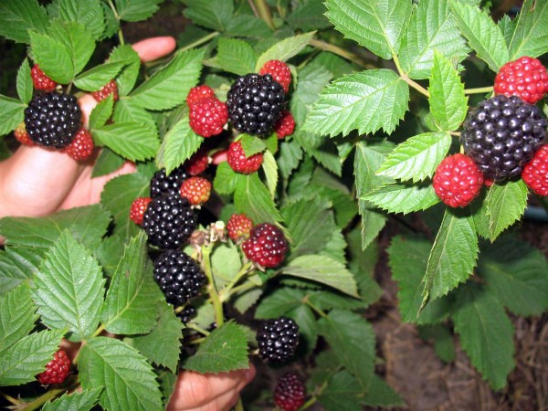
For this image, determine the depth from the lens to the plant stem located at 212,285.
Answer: 17 in
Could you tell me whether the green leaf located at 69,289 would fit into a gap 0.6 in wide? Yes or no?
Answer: No
